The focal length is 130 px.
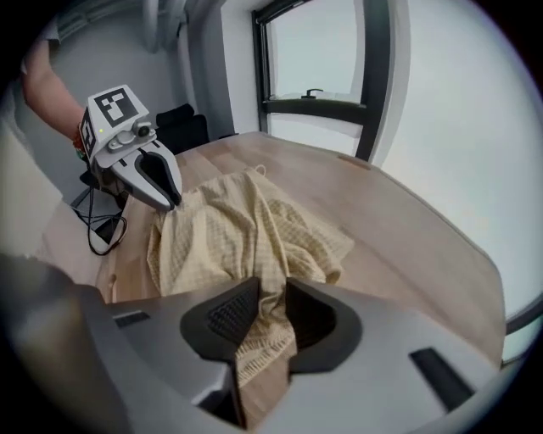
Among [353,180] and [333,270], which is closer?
[333,270]

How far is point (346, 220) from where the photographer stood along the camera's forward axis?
19.7cm

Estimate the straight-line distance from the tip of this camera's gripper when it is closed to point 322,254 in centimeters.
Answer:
7.0

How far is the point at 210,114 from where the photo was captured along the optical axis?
113.4 centimetres

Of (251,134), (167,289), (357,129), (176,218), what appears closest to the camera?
(167,289)

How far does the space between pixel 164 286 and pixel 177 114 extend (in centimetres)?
139.2

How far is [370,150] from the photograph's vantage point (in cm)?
49.4

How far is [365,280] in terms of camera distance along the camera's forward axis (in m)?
0.130

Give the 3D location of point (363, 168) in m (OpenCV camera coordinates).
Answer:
(0.293, -0.148, 0.341)

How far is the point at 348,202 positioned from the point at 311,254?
0.527 ft

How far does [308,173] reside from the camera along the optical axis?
0.314 metres

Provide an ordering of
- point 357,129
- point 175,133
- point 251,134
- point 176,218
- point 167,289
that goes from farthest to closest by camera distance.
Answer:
point 175,133, point 251,134, point 357,129, point 176,218, point 167,289

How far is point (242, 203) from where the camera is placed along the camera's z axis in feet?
0.528

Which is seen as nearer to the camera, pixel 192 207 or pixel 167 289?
pixel 167 289

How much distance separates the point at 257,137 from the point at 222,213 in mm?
629

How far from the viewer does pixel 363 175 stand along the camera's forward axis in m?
0.308

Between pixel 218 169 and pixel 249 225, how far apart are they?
0.998ft

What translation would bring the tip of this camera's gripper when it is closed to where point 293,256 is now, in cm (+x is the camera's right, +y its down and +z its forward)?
(3.0, -0.9, 2.2)

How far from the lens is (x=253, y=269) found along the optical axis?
0.395 feet

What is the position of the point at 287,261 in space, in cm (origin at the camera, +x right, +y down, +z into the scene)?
(1.7, 4.9, 12.7)

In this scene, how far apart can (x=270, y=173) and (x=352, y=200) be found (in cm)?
20.4

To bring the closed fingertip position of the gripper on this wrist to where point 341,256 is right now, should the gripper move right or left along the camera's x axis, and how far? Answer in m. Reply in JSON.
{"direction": "right", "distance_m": 0.100}

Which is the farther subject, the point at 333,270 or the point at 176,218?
the point at 176,218

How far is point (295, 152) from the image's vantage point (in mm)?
432

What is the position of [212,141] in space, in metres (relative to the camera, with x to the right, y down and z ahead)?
(-0.349, -0.434, 0.664)

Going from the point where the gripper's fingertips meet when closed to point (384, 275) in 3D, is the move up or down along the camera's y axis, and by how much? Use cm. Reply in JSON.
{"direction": "down", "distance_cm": 2.8}

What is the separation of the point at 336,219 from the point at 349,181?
148 mm
